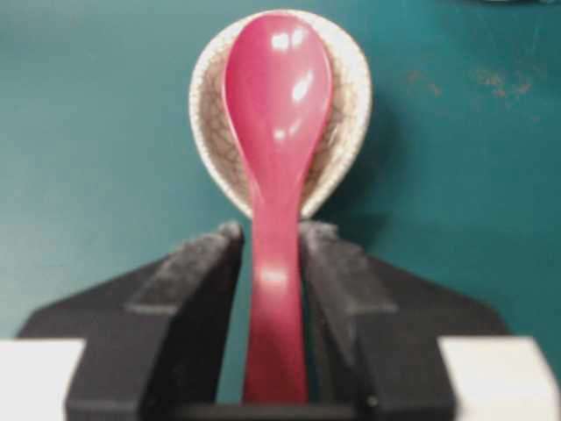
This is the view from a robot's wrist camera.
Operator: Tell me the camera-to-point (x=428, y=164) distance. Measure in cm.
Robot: 21.4
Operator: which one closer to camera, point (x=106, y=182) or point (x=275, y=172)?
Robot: point (x=275, y=172)
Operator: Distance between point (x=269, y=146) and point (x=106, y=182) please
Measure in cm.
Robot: 6.8
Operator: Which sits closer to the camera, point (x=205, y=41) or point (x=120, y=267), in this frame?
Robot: point (x=120, y=267)
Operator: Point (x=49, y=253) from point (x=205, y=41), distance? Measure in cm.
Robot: 11.5
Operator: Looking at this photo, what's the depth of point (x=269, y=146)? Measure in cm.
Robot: 19.0
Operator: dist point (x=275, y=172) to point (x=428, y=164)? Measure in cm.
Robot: 6.5
